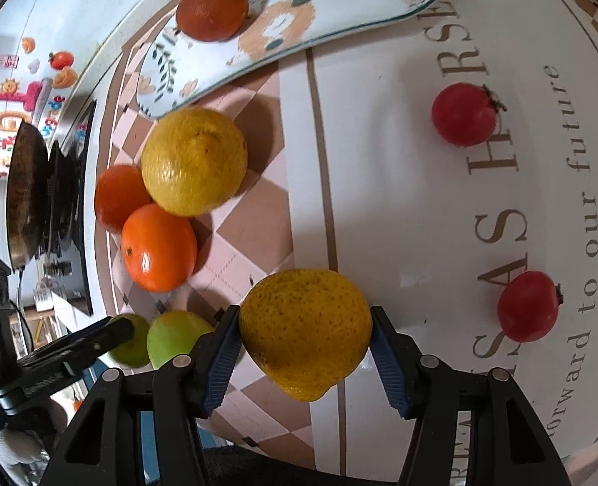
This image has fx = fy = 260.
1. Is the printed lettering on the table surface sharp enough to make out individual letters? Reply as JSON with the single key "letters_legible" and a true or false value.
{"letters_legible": true}
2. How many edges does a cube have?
A cube has 12 edges.
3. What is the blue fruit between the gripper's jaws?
The fruit between the jaws is yellow, not blue, and it looks like a lemon.
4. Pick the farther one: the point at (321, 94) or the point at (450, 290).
The point at (321, 94).
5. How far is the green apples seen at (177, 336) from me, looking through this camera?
About 13.8 cm.
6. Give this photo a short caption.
Robot gripper above a table of fruit
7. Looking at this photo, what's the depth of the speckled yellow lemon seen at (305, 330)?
About 8.3 cm.
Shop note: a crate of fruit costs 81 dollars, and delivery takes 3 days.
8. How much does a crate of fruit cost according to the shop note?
A crate of fruit costs 81 dollars.
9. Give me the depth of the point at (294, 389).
About 9.0 cm.
